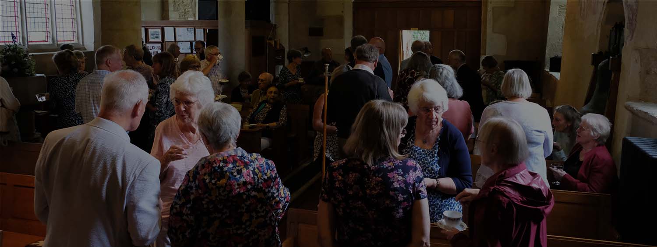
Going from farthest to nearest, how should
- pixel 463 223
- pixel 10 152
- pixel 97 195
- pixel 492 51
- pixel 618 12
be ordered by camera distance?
pixel 492 51 → pixel 618 12 → pixel 10 152 → pixel 463 223 → pixel 97 195

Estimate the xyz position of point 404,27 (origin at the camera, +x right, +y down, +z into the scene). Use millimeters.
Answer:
(1793, -2263, 13273)

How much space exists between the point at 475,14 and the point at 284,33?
15.4ft

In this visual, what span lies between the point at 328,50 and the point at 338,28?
4.74 metres

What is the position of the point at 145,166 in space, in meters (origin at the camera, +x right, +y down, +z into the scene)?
(-0.72, 0.17, 2.22)

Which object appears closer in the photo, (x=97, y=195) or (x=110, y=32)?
(x=97, y=195)

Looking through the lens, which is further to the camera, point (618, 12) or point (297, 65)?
point (297, 65)

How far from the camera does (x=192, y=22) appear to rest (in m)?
13.4

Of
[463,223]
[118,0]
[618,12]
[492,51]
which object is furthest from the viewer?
[492,51]

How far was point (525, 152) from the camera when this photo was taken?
231 cm

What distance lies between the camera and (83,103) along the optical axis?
4.64 metres

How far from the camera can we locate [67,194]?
222 cm

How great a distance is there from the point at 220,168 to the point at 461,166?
4.54 feet

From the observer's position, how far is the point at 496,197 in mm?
2162

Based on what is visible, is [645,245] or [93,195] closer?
[93,195]

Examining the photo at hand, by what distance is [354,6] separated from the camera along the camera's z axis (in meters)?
13.6

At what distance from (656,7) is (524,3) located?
8077 millimetres

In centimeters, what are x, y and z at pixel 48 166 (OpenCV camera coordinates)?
(-112, 17, 226)

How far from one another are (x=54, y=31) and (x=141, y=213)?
11291 millimetres

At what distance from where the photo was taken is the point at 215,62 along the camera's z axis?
703 cm

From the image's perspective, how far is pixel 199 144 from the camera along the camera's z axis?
303 centimetres

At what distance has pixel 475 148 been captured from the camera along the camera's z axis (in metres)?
4.70

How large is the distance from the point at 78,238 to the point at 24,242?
70.5 inches
